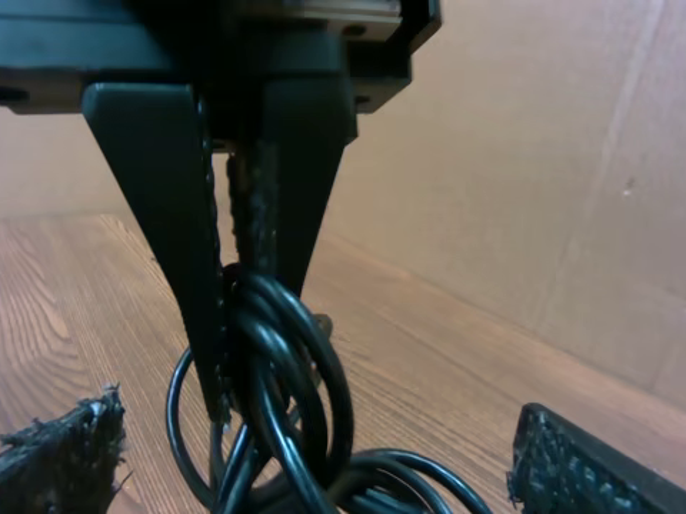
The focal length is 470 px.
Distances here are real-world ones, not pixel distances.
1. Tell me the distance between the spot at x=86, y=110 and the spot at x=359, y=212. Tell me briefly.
Just about 0.843 meters.
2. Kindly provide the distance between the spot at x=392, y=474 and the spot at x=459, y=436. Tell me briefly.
0.351 meters
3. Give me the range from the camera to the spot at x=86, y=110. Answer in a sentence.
It's about 0.077 meters away.
